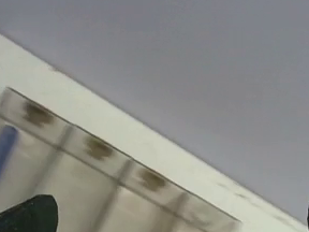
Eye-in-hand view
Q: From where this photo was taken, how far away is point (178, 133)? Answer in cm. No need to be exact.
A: 60 cm
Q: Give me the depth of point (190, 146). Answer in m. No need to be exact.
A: 0.61 m
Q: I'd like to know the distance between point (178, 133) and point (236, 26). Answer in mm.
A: 205 mm
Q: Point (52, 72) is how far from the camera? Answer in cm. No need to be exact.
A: 59 cm
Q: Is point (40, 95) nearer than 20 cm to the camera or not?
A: No
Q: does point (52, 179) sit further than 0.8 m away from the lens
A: No
